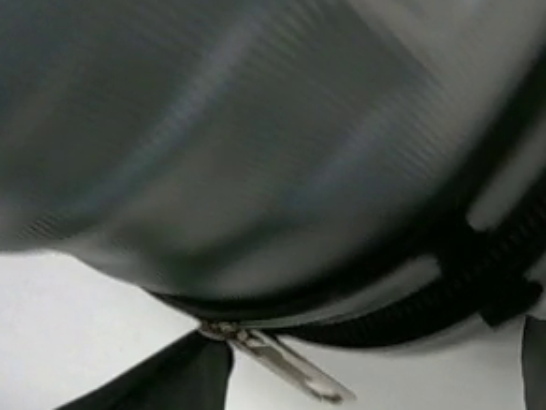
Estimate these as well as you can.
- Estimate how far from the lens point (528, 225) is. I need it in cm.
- 12.3cm.
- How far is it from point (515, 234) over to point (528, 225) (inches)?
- 0.1in.
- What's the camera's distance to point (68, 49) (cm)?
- 8.3cm.
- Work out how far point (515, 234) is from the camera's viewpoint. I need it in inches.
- 4.9in.
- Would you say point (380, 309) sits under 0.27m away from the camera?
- Yes.
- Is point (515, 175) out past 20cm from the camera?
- No.
